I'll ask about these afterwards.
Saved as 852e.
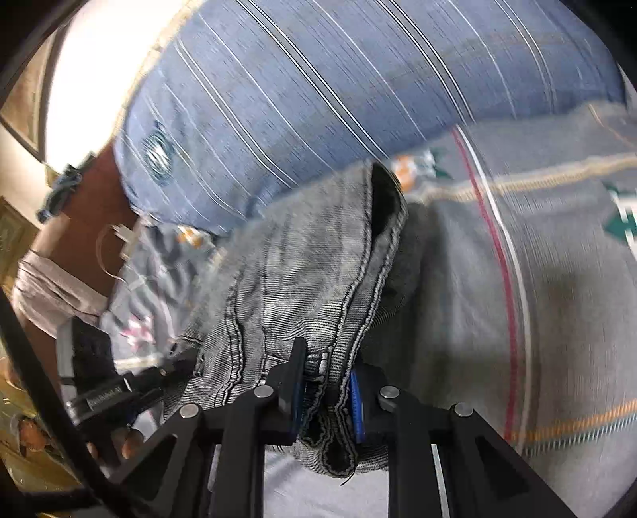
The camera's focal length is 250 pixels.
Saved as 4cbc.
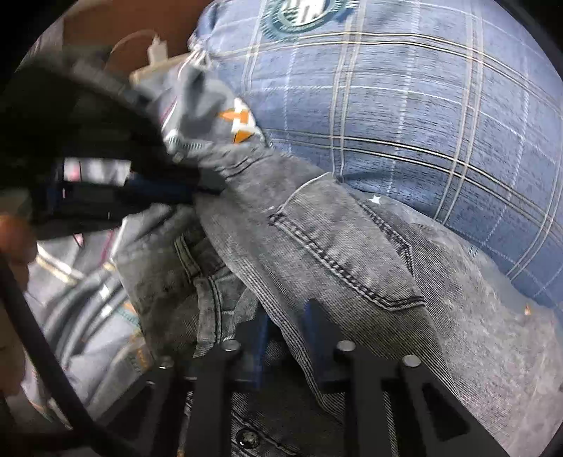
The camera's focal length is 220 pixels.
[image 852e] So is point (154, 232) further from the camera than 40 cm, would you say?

yes

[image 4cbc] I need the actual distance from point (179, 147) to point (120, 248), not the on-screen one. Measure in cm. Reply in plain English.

Point (179, 147) and point (120, 248) are 14.0 cm apart.

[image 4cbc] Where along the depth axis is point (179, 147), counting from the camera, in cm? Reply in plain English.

Point (179, 147) sits 22.5 cm from the camera.

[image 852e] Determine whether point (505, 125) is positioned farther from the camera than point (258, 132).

no

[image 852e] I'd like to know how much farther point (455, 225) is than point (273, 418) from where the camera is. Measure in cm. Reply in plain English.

Relative to the camera, point (455, 225) is deeper than point (273, 418) by 10.6 cm.

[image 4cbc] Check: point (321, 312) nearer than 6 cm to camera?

no

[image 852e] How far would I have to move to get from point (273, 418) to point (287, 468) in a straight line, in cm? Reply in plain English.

A string stretched from point (273, 418) to point (287, 468) would measure 16.9 cm.

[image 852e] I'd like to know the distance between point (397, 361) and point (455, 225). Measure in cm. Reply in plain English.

The segment joining point (397, 361) and point (455, 225) has a length of 11.9 cm.

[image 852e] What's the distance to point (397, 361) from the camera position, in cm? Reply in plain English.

Point (397, 361) is at a depth of 16.3 cm.

